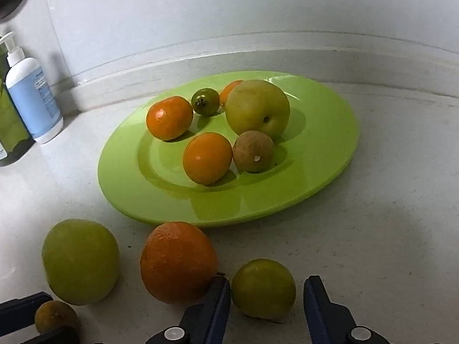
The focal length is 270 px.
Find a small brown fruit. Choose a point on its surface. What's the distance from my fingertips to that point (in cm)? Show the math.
Where the fingertips would meet: pixel (268, 285), depth ≈ 12.9 cm
Small brown fruit: pixel (252, 151), depth ≈ 17.0 cm
Forward = object depth - fingertip depth = 17.0 - 12.9 = 4.1 cm
Right of the fingertips ≈ -1.0 cm
Down from the fingertips ≈ -7.6 cm
Straight-line distance = √(forward² + right² + down²) = √(4.1² + (-1.0)² + (-7.6)²) = 8.7 cm
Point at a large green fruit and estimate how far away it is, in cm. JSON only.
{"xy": [79, 250], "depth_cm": 10.9}
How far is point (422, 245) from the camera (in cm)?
14.4
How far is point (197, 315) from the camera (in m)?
0.092
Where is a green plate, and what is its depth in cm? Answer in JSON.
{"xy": [141, 177], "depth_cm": 18.7}
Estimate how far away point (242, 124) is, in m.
0.185
